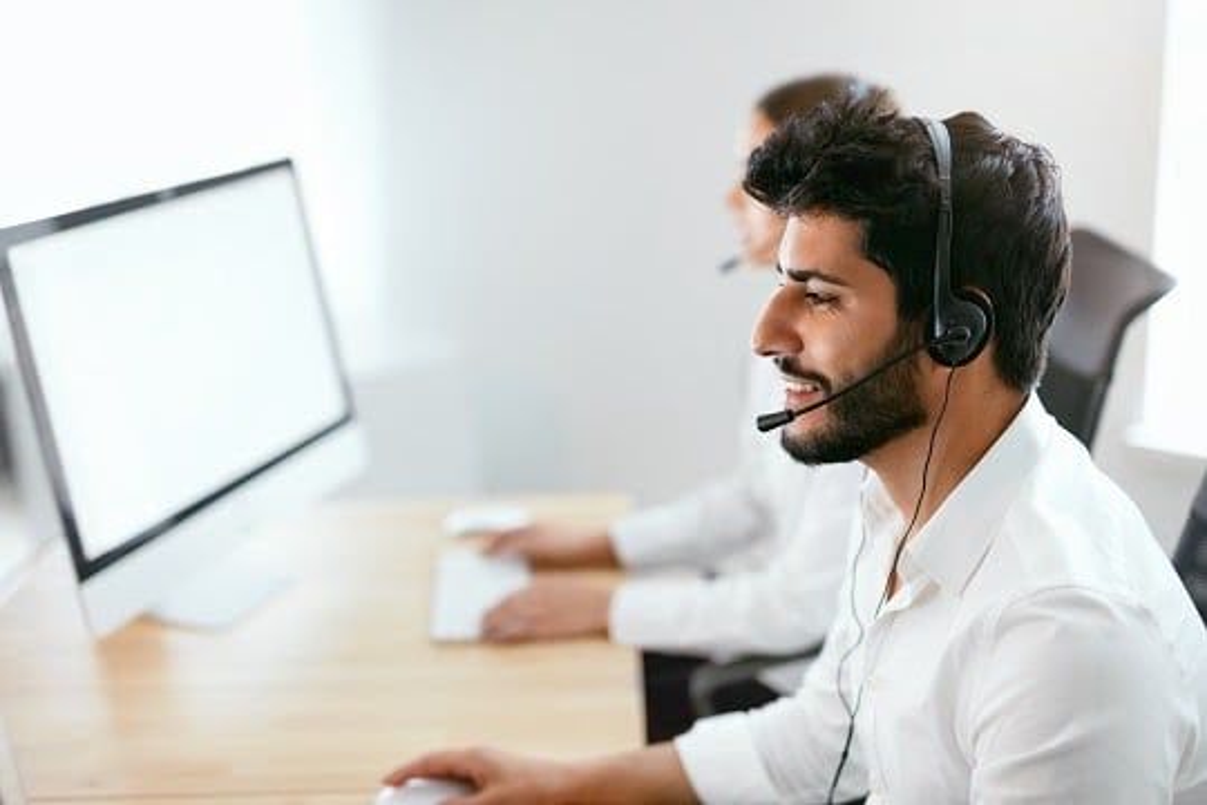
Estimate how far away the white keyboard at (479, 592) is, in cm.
157.0
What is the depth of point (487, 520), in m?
1.733
